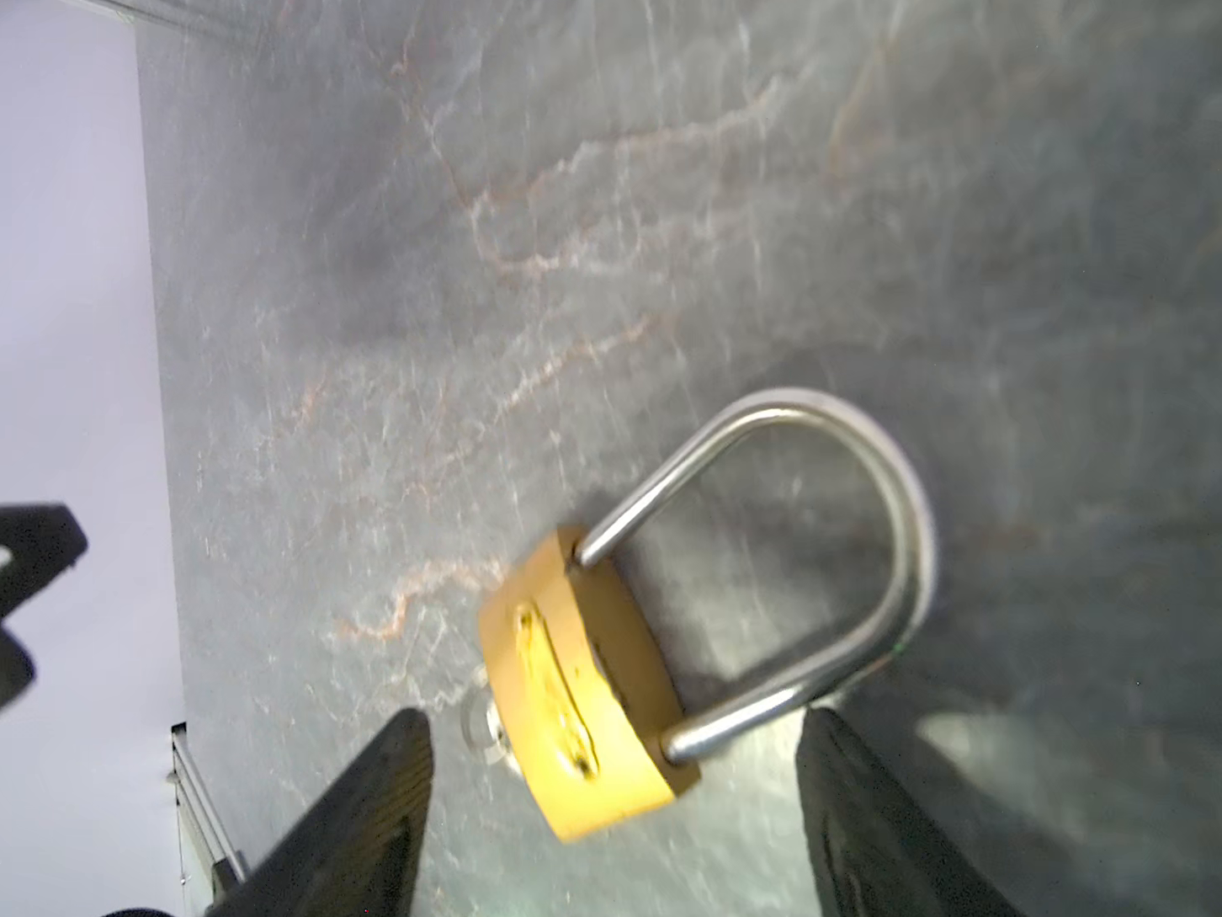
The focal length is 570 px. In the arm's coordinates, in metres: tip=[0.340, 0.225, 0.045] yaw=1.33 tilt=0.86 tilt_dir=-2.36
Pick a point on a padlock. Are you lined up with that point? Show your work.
Padlock: at (596, 732)
Going straight down, the gripper lands at: (715, 671)
Offset right in the image ≈ -0.018 m
Offset up in the image ≈ -0.012 m
Image right, in the arm's axes = (cos(yaw), sin(yaw)) = (cos(1.33), sin(1.33)) = (0.238, 0.971)
Image up, in the arm's axes = (-sin(yaw), cos(yaw)) = (-0.971, 0.238)
Move = offset right · image right + offset up · image up = -0.018 · (0.238, 0.971) + (-0.012) · (-0.971, 0.238) = (0.007, -0.020) m
Target = tip + move = (0.340, 0.225) + (0.007, -0.020) = (0.347, 0.205) m
Distance to move = √(0.007² + (-0.020)²) = 0.021 m
Lined up (within 0.02 m)? 0.021 ≥ 0.02, so no
